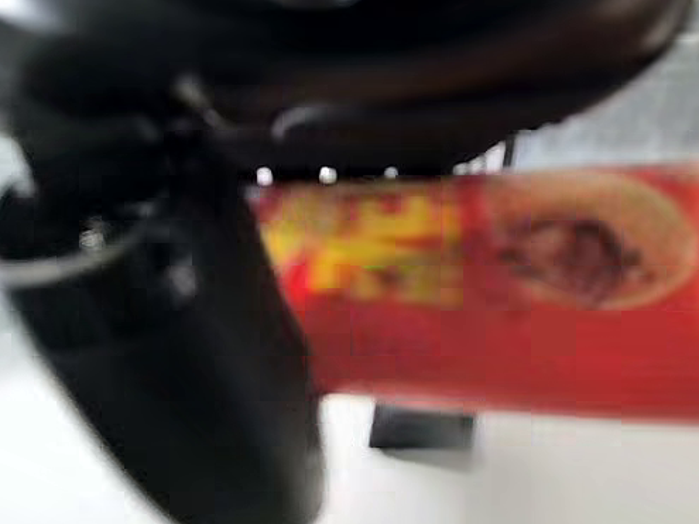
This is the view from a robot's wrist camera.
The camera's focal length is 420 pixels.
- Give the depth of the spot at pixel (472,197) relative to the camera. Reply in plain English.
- Estimated at 10.2 centimeters.
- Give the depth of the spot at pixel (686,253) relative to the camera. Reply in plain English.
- About 8.9 centimeters.
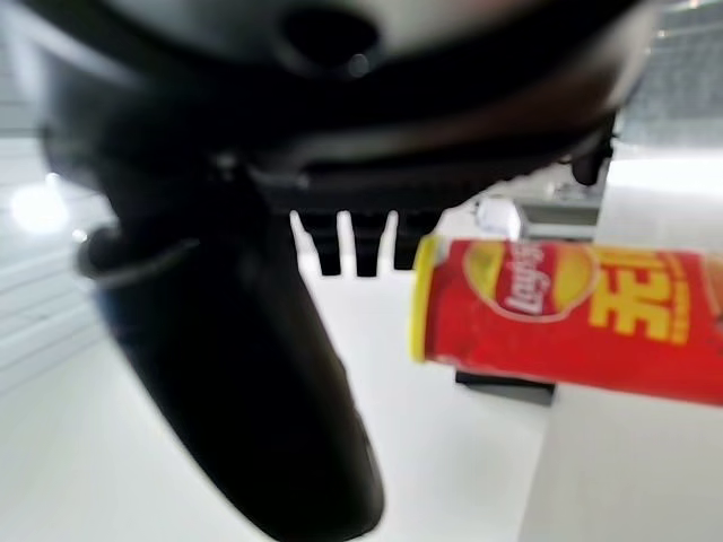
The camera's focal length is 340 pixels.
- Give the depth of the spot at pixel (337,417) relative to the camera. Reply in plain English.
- Estimated at 7.0 centimeters.
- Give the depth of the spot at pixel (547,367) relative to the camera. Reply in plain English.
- About 14.2 centimeters.
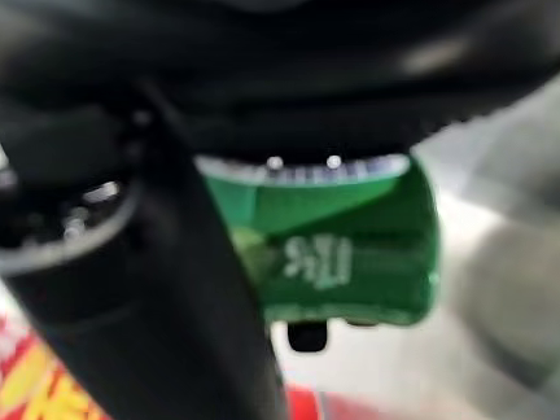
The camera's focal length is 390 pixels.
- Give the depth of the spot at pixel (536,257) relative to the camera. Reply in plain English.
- Estimated at 13.4 centimeters.
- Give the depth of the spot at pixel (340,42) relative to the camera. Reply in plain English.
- About 4.8 centimeters.
